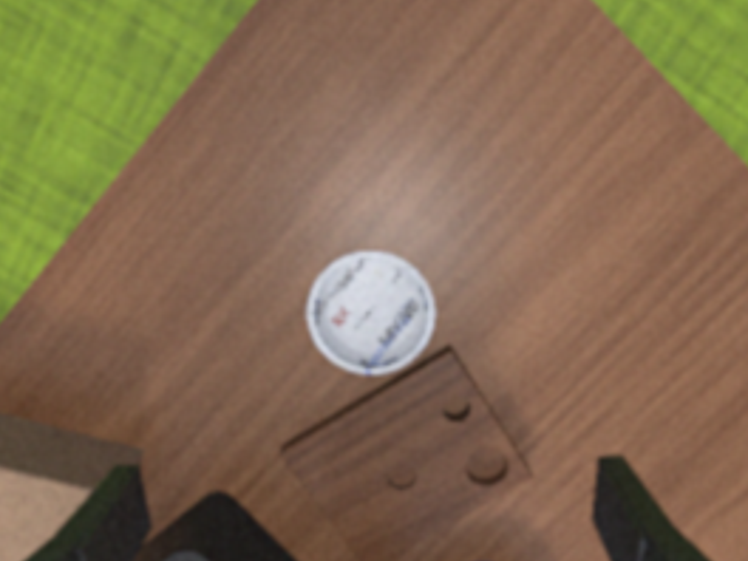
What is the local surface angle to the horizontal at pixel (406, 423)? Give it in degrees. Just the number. 0
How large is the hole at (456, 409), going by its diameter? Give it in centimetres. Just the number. 1.2
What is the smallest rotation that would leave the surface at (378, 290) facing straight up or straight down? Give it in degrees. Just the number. 0
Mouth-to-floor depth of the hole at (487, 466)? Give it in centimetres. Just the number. 0.7
